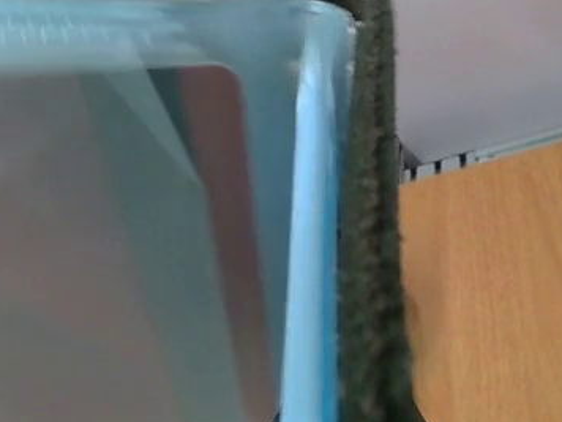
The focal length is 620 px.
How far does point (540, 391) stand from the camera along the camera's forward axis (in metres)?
0.435

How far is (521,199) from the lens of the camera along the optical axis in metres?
0.570

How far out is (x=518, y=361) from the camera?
0.461 m

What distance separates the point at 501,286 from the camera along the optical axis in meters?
0.515

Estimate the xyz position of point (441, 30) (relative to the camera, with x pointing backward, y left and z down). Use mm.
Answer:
(-625, -166, -186)

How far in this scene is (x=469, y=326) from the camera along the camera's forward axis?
0.505 meters

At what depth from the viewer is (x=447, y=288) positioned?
0.544 metres

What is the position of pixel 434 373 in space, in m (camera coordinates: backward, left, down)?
(-0.491, -0.124, 0.130)

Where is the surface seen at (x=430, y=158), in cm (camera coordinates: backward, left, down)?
(-74.2, -18.2, -6.3)

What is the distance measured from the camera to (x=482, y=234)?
0.567 metres

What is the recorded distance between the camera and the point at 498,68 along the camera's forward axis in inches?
25.25

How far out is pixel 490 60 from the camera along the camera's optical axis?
2.091 ft
